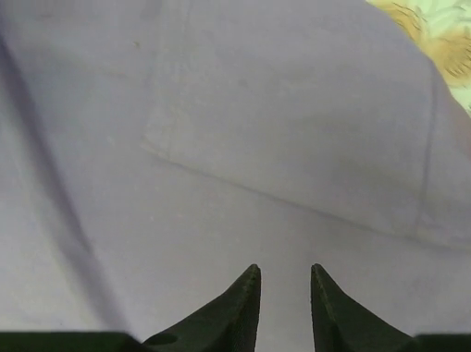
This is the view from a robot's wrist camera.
With respect to the fingers, the cloth near column 227, row 136 is located on the left.
Along the tool axis, the cloth near column 227, row 136 sits beyond the tool tip by 11.6 centimetres.
